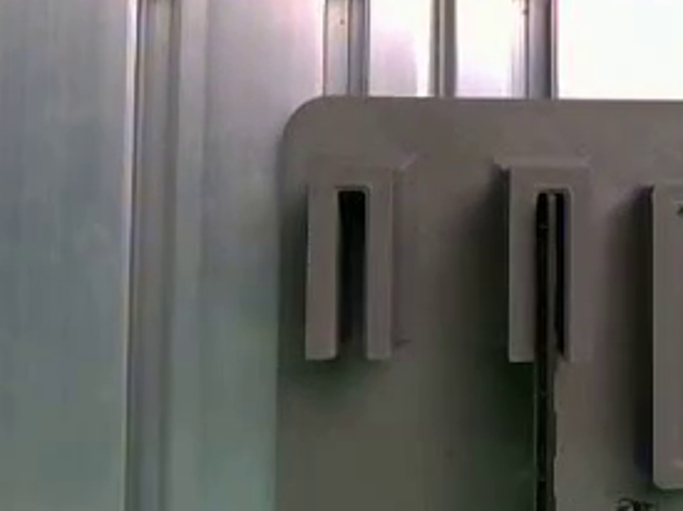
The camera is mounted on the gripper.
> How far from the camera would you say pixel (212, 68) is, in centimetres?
Pixel (212, 68) sits about 20.7 centimetres away.
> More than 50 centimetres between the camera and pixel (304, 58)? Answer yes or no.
No
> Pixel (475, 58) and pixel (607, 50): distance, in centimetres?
Best guess: 2.8 centimetres.
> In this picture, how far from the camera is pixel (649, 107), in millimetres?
The camera is 194 millimetres from pixel (649, 107).
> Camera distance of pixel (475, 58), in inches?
7.9 inches from the camera.
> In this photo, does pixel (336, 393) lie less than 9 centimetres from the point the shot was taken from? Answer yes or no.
No
